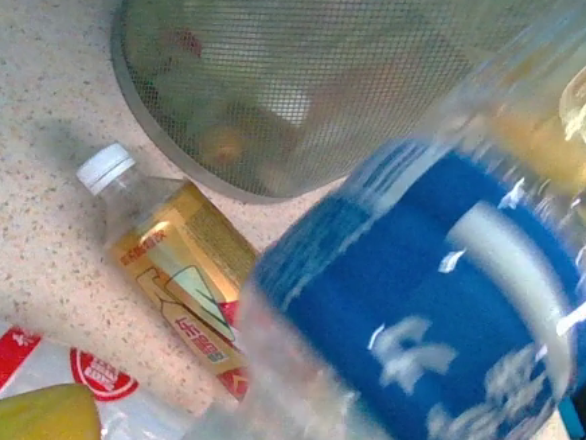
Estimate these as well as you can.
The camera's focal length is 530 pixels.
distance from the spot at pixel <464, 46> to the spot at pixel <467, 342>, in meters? 0.197 meters
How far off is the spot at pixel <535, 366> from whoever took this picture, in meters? 0.077 meters
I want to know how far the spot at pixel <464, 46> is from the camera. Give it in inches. 9.4 inches
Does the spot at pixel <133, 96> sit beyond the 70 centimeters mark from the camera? no
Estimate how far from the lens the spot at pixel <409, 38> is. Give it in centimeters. 25.2 centimeters
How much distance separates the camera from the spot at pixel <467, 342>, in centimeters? 7.6 centimeters
